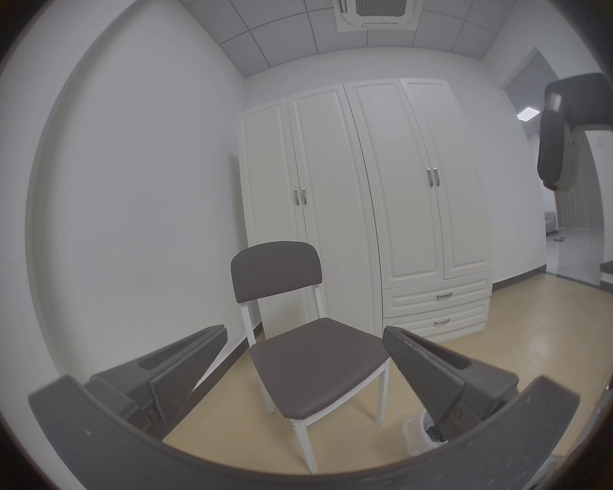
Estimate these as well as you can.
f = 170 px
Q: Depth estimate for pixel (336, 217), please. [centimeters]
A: 96.8
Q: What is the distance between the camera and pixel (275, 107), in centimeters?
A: 98.6
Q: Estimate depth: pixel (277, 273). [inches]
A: 26.1
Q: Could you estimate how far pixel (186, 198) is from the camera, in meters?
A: 0.851
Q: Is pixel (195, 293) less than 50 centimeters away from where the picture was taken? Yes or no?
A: no
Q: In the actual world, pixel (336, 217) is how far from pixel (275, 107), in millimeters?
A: 886
